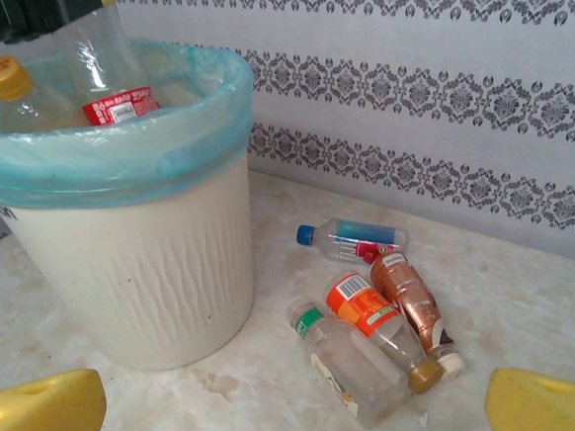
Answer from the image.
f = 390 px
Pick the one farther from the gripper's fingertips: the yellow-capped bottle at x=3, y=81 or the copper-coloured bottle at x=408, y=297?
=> the copper-coloured bottle
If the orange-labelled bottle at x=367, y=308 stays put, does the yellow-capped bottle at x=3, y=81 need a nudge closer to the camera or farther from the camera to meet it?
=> farther
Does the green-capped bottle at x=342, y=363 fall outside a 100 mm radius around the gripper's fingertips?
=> yep
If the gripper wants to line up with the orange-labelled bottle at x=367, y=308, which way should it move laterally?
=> right
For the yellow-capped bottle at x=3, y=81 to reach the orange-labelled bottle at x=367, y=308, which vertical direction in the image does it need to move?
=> down
